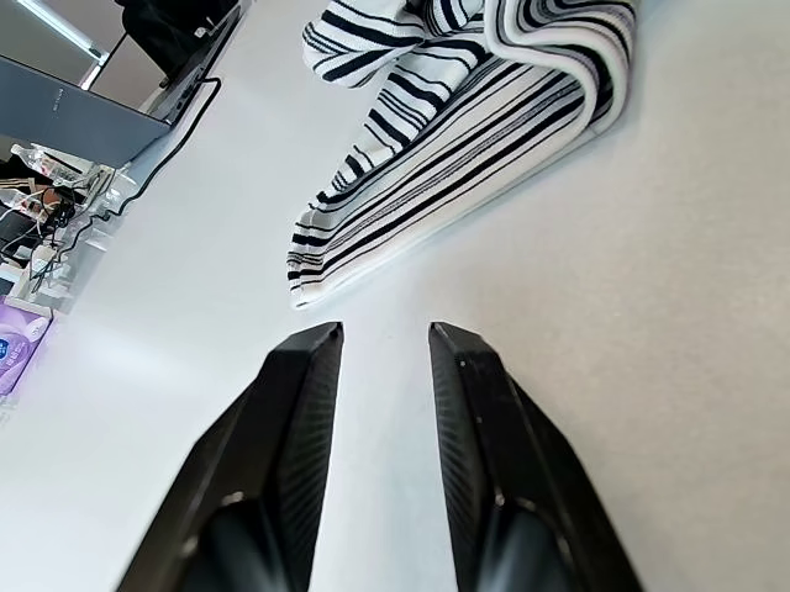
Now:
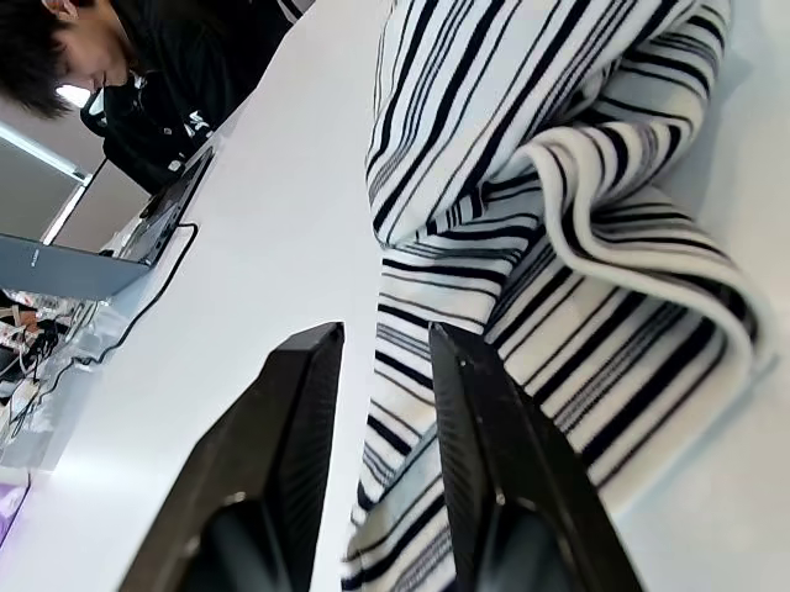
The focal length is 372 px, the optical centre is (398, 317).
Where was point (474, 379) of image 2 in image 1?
on the gripper
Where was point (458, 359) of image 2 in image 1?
on the gripper
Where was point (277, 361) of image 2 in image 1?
on the gripper
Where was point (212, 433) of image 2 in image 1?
on the gripper
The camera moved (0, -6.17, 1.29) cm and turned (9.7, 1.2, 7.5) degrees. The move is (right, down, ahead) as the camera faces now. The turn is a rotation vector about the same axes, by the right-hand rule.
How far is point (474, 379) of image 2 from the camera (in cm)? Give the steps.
Match in image 1: it moves with the camera, so can't triangulate
Depth ~ 7.1 cm
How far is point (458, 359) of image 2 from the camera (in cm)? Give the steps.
Match in image 1: it moves with the camera, so can't triangulate
Depth ~ 7.6 cm
